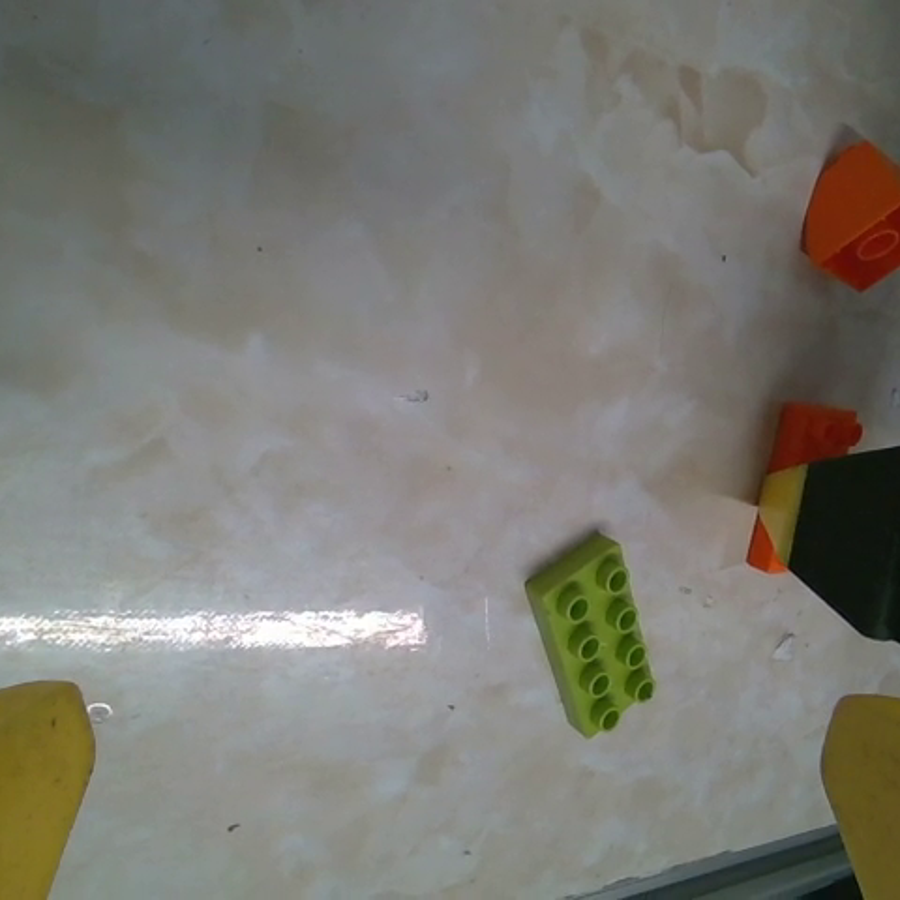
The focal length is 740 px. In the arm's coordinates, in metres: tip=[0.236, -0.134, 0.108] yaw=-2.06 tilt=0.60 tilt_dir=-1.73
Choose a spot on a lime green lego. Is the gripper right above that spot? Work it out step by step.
Lime green lego: at (593, 634)
Going straight down, the gripper lands at: (232, 510)
Error right in the picture ≈ 0.102 m
Error up in the picture ≈ -0.056 m
Picture right, in the arm's axes = (cos(yaw), sin(yaw)) = (cos(-2.06), sin(-2.06)) = (-0.470, -0.883)
Picture up, in the arm's axes = (-sin(yaw), cos(yaw)) = (0.883, -0.470)
Move = error right * picture right + error up * picture up = 0.102 * (-0.470, -0.883) + (-0.056) * (0.883, -0.470) = (-0.097, -0.064) m
Goal = tip + move = (0.236, -0.134) + (-0.097, -0.064) = (0.139, -0.198) m
Distance to move = sqrt((-0.097)^2 + (-0.064)^2) = 0.116 m
Lined up (within 0.02 m)? 0.116 >= 0.02, so no
